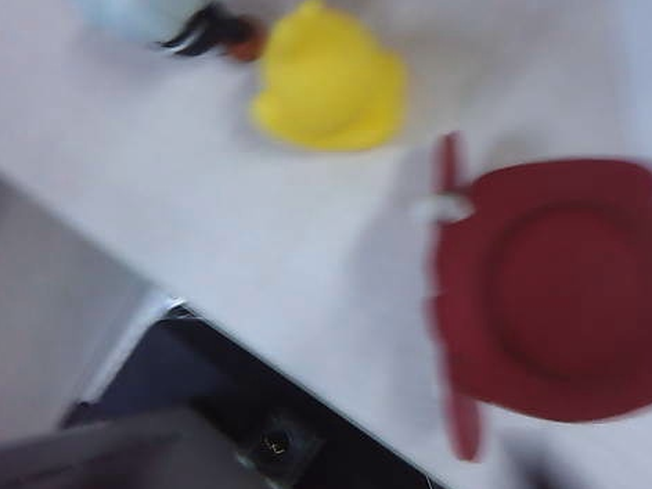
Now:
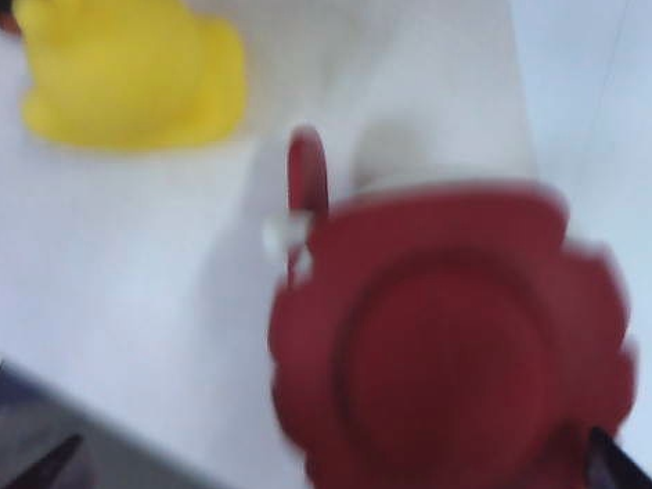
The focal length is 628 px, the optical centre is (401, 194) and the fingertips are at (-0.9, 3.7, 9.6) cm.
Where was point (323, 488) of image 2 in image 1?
[460, 381]
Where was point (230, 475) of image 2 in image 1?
[365, 413]
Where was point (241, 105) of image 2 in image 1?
[397, 120]
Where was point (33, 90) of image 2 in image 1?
[264, 93]
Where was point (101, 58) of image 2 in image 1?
[320, 69]
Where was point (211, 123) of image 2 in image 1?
[374, 131]
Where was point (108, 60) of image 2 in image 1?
[324, 71]
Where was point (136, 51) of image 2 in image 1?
[342, 66]
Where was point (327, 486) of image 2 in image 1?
[465, 378]
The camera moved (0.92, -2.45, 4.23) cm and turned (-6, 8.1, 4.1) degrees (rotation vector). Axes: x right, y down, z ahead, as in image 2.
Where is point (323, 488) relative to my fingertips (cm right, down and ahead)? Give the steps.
Same point in image 1: (460, 381)
Lens distortion: small
With the camera's turn undone = (460, 381) rotated by (6, -8.1, -4.1) degrees = (381, 309)
Parallax in y = 309 − 488 = -179 px
Pixels from centre = 309 − 194 = 115 px
Depth = (focal length × move down − pixels from centre × move ahead) / parallax = (628 × (-2.45) − 115 × 4.23) / (-179) = (-1538.6 − 486.45) / (-179) = -2025.05 / (-179) = 11.3 cm
Right of the camera = (x − centre x) × depth / focal length = (323 − 401) × 11.3 / 628 = -1.4 cm
Down from the camera = (y − centre y) × depth / focal length = (488 − 194) × 11.3 / 628 = 5.3 cm
From the fingertips = (right, down, depth) − fingertips = (-1.4, 5.3, 11.3) − (-0.9, 3.7, 9.6) = (-0.5, 1.6, 1.7) cm
Would closing now pinch that exact spot? no
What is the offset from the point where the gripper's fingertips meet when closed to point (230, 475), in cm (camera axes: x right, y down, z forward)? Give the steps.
Same point in image 1: (365, 413)
Lens distortion: small
With the camera's turn undone = (365, 413) rotated by (6, -8.1, -4.1) degrees = (290, 350)
Parallax in y = 350 − 475 = -125 px
Pixels from centre = 350 − 194 = 156 px
Depth = (focal length × move down − pixels from centre × move ahead) / parallax = (628 × (-2.45) − 156 × 4.23) / (-125) = (-1538.6 − 659.88) / (-125) = -2198.48 / (-125) = 17.6 cm
Right of the camera = (x − centre x) × depth / focal length = (230 − 401) × 17.6 / 628 = -4.8 cm
Down from the camera = (y − centre y) × depth / focal length = (475 − 194) × 17.6 / 628 = 7.9 cm
From the fingertips = (right, down, depth) − fingertips = (-4.8, 7.9, 17.6) − (-0.9, 3.7, 9.6) = (-3.9, 4.2, 8.0) cm
Would closing now pinch that exact spot? no
